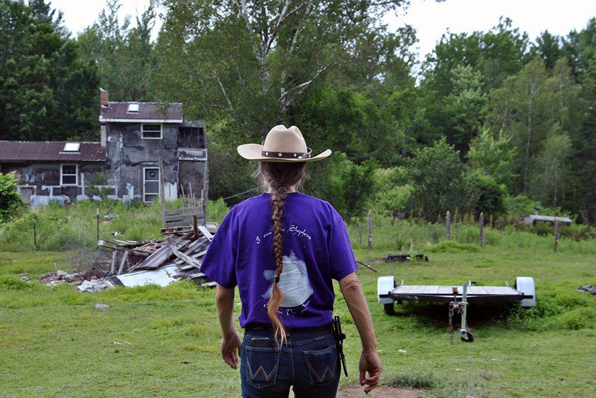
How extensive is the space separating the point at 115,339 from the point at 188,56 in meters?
15.1

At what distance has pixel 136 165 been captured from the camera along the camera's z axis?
3172cm

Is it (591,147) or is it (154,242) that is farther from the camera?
(591,147)

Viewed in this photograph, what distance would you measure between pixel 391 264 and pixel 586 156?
36816 mm

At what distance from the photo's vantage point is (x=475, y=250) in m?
20.6

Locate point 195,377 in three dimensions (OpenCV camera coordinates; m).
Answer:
(-1.13, 1.96, 6.19)

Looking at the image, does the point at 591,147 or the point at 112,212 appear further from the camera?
the point at 591,147

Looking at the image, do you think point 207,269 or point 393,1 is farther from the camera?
point 393,1

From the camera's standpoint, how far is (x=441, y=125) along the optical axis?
185 feet

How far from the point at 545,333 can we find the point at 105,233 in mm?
15459

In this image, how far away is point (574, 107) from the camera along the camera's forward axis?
47.9 m

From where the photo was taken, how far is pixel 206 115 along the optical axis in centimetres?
2080

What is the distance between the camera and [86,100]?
1743 inches

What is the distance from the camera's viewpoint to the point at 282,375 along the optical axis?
279cm

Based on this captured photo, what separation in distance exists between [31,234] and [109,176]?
12.2m

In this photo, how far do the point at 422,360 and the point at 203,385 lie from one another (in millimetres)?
2759

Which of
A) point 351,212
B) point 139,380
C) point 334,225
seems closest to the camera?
point 334,225

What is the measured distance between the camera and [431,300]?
880 cm

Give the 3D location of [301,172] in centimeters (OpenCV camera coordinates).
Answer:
(2, -15, 319)

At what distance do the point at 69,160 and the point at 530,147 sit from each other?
1366 inches

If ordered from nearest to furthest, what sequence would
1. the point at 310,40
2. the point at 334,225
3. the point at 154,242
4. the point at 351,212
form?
the point at 334,225 → the point at 154,242 → the point at 310,40 → the point at 351,212

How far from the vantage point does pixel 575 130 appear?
47.0 meters

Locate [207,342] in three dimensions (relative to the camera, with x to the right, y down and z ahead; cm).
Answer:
(-131, 207, 813)
